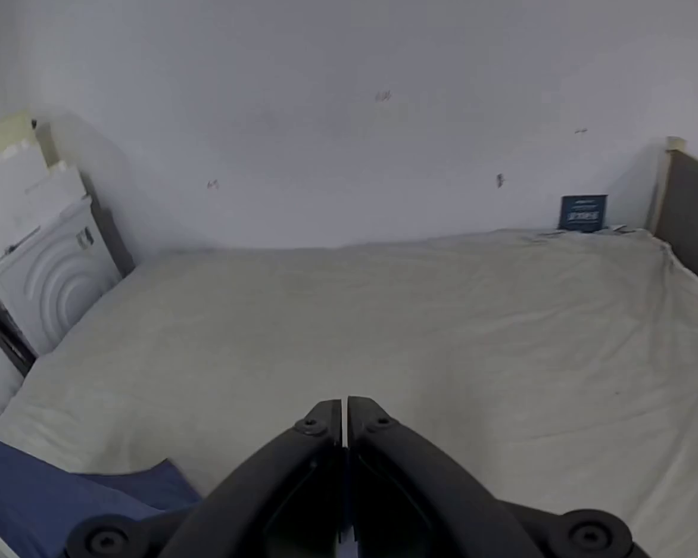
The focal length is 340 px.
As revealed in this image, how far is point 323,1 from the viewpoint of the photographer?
0.73 m

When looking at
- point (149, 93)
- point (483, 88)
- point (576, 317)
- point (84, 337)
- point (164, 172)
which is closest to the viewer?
point (576, 317)

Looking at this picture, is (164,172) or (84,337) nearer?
(84,337)

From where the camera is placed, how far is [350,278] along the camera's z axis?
3.129ft

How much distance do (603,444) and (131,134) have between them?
164.1cm

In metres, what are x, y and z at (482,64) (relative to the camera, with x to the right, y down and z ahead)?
(0.370, -0.585, 0.760)

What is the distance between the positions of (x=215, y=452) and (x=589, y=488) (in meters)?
0.64

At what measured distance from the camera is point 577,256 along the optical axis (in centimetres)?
81.0

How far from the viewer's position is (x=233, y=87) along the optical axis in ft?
2.99

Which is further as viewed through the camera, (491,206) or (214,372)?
(491,206)

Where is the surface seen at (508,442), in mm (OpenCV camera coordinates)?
(261, 272, 480)

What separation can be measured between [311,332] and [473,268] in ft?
1.50

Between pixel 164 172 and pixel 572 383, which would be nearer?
pixel 572 383

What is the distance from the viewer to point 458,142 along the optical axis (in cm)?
90.6

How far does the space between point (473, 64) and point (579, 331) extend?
2.418 feet

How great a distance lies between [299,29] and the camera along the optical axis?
78.4cm

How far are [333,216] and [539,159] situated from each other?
2.269ft

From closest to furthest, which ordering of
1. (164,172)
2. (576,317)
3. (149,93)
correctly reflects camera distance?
(576,317), (149,93), (164,172)

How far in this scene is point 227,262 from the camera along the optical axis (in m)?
1.16

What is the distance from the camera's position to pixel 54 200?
994mm

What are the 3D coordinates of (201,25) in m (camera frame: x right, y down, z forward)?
(-0.469, -0.785, 0.797)

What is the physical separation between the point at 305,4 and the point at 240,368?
3.203 ft

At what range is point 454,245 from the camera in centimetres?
99.0
